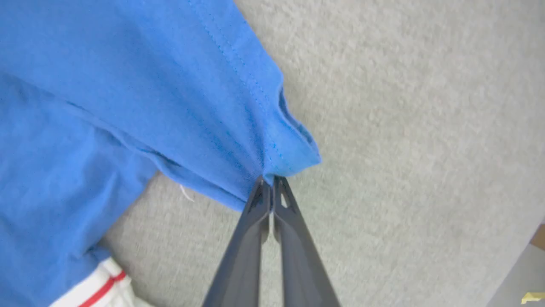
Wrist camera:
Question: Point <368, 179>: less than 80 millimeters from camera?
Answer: nope

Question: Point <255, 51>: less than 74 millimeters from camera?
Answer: nope

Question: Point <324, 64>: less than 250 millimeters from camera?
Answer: yep

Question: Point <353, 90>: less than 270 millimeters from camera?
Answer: yep

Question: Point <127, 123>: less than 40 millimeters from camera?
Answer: nope

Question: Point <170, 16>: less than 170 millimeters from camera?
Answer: yep

